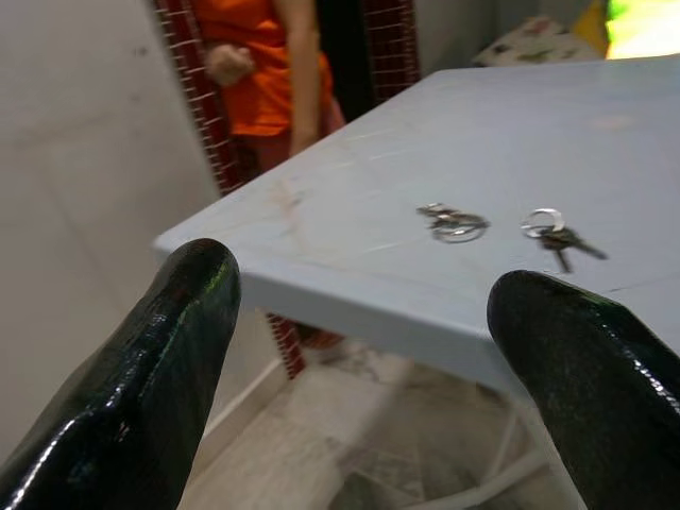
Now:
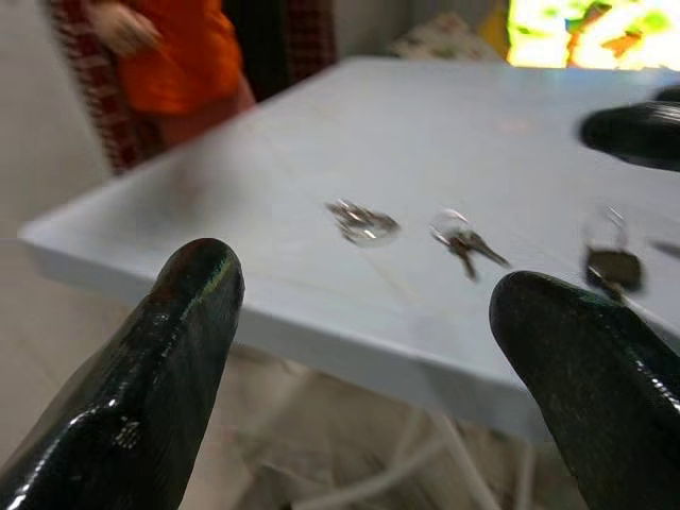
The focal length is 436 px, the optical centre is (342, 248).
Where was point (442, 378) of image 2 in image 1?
hidden
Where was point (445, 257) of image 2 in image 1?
[538, 253]
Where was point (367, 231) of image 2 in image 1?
[457, 230]
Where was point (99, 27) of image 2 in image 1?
[208, 64]
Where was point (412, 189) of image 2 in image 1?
[502, 190]
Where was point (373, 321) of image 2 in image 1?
[465, 312]
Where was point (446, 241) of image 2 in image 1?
[539, 238]
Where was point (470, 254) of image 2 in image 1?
[565, 250]
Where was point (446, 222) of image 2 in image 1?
[539, 220]
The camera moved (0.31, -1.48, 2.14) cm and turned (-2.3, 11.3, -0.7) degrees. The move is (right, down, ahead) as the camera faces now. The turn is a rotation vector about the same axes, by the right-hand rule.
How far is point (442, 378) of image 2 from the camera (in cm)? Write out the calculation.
In image 1: hidden, so can't triangulate
Estimated depth ≈ 25.1 cm
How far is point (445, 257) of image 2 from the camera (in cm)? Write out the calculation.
In image 1: (538, 253)
Lens distortion: small
Corrected for the turn = (538, 253) rotated by (2.3, -11.3, 0.7) degrees = (442, 237)
Shift in y = 237 - 257 = -20 px
Pixels from centre = 237 - 248 = -11 px
Depth = (focal length * move down - pixels from centre * move ahead) / shift = (436 * (-1.48) - (-11) * 2.14) / (-20) = (-645.28 - (-23.54)) / (-20) = -621.74 / (-20) = 31.1 cm
